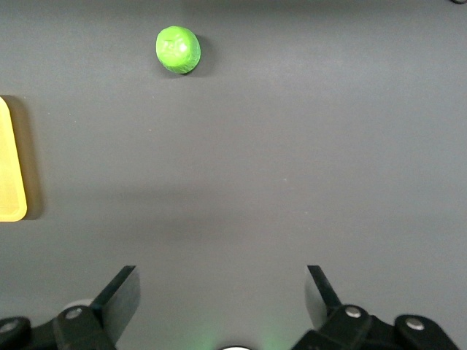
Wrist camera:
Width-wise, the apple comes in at 81 mm.
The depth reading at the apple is 462 mm.
